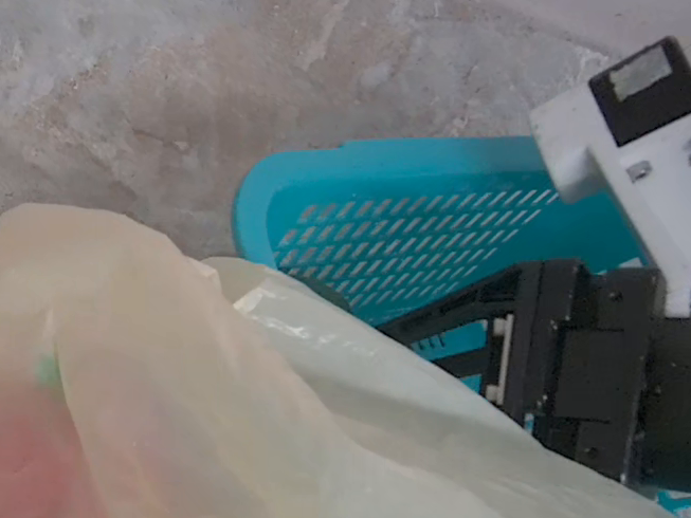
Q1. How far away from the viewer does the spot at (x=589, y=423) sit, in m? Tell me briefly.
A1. Looks like 0.269 metres.

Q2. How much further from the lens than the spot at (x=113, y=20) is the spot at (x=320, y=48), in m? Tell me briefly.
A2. Roughly 0.099 metres farther from the camera.

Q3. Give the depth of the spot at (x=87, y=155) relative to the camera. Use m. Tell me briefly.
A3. Maybe 0.343 metres.

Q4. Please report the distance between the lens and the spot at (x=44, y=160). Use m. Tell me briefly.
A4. The depth is 0.326 metres.

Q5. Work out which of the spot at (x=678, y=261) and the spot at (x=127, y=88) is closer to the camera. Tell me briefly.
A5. The spot at (x=678, y=261) sits closer.

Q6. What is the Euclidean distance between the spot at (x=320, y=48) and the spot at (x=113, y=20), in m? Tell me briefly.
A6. It comes to 0.141 metres.

